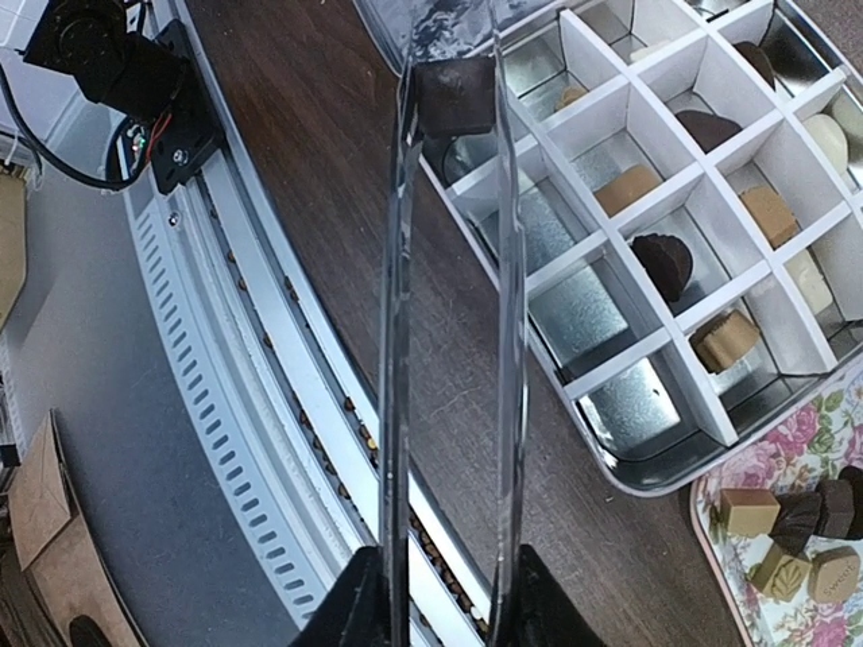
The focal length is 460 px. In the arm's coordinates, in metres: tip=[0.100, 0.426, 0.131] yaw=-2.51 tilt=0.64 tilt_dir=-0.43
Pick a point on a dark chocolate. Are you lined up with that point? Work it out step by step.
Dark chocolate: at (798, 518)
Going straight down, the gripper lands at: (445, 565)
Error right in the image ≈ 0.119 m
Error up in the image ≈ -0.023 m, after correcting for the viewing angle (in raw pixels, the point is above the landing spot)
Image right, in the arm's axes = (cos(yaw), sin(yaw)) = (cos(-2.51), sin(-2.51)) = (-0.807, -0.590)
Image up, in the arm's axes = (-sin(yaw), cos(yaw)) = (0.590, -0.807)
Move = error right × image right + error up × image up = 0.119 × (-0.807, -0.590) + (-0.023) × (0.590, -0.807) = (-0.110, -0.052) m
Goal = tip + move = (0.100, 0.426) + (-0.110, -0.052) = (-0.010, 0.374) m
Distance to move = √((-0.110)² + (-0.052)²) = 0.122 m
Lined up (within 0.02 m)? 0.122 ≥ 0.02, so no
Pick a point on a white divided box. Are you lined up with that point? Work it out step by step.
White divided box: at (657, 417)
Going straight down, the gripper lands at: (445, 565)
Error right in the image ≈ 0.058 m
Error up in the image ≈ 0.022 m
Image right, in the arm's axes = (cos(yaw), sin(yaw)) = (cos(-2.51), sin(-2.51)) = (-0.807, -0.590)
Image up, in the arm's axes = (-sin(yaw), cos(yaw)) = (0.590, -0.807)
Move = error right × image right + error up × image up = 0.058 × (-0.807, -0.590) + 0.022 × (0.590, -0.807) = (-0.034, -0.052) m
Goal = tip + move = (0.100, 0.426) + (-0.034, -0.052) = (0.066, 0.374) m
Distance to move = √((-0.034)² + (-0.052)²) = 0.062 m
Lined up (within 0.02 m)? 0.062 ≥ 0.02, so no
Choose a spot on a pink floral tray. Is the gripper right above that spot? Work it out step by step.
Pink floral tray: at (816, 441)
Going straight down, the gripper lands at: (445, 565)
Error right in the image ≈ 0.137 m
Error up in the image ≈ 0.005 m
Image right, in the arm's axes = (cos(yaw), sin(yaw)) = (cos(-2.51), sin(-2.51)) = (-0.807, -0.590)
Image up, in the arm's axes = (-sin(yaw), cos(yaw)) = (0.590, -0.807)
Move = error right × image right + error up × image up = 0.137 × (-0.807, -0.590) + 0.005 × (0.590, -0.807) = (-0.108, -0.085) m
Goal = tip + move = (0.100, 0.426) + (-0.108, -0.085) = (-0.008, 0.341) m
Distance to move = √((-0.108)² + (-0.085)²) = 0.137 m
Lined up (within 0.02 m)? 0.137 ≥ 0.02, so no
